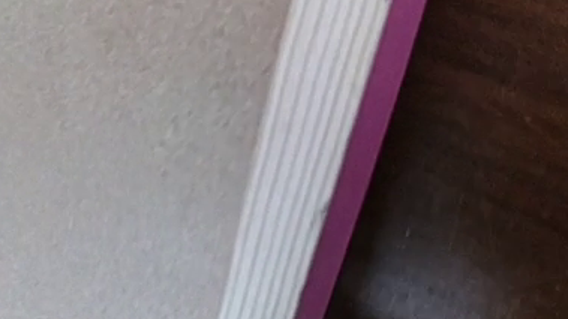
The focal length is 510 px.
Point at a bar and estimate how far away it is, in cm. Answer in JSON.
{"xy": [321, 141], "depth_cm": 8.9}
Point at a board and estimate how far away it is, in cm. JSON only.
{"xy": [50, 169], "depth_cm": 12.9}
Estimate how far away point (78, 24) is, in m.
0.111
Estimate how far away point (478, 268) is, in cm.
8.9
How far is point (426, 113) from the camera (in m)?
0.085
